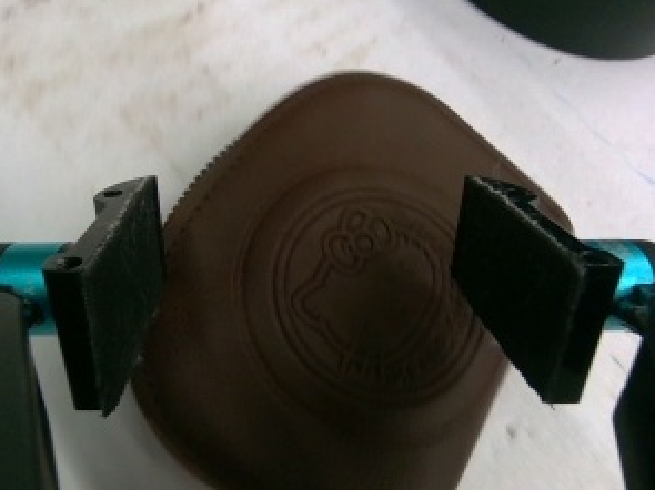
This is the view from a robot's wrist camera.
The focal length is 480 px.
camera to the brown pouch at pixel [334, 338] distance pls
0.104 metres.
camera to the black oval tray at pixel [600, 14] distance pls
0.183 metres.
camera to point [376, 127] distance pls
0.137 metres.
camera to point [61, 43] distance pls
0.137 metres.
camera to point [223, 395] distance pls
0.096 metres.
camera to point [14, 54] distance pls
0.132 metres.
